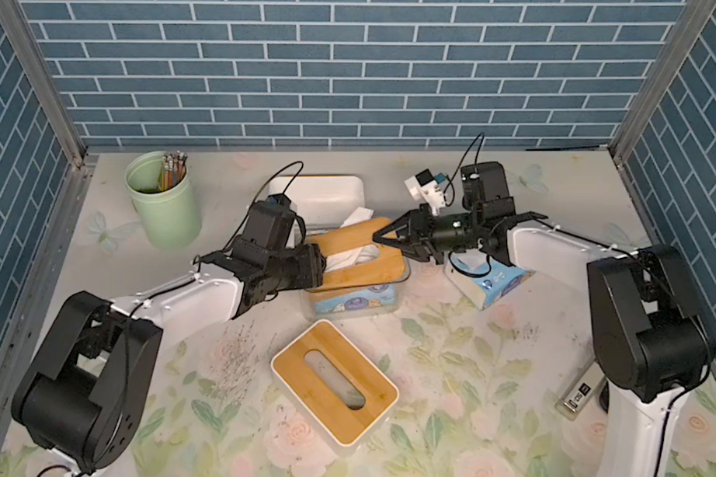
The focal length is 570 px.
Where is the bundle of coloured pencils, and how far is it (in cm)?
(173, 165), 95.8 cm
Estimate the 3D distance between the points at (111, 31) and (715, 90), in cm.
107.1
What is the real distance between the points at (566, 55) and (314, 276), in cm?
66.2
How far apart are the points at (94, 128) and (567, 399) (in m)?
1.037
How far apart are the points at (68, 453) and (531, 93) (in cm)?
102.7
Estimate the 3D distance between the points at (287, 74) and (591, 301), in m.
0.724
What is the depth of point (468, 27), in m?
1.040
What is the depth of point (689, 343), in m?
0.546
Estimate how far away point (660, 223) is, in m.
1.154
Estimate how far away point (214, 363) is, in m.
0.927
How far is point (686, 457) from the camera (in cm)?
83.8
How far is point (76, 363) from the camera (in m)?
0.536
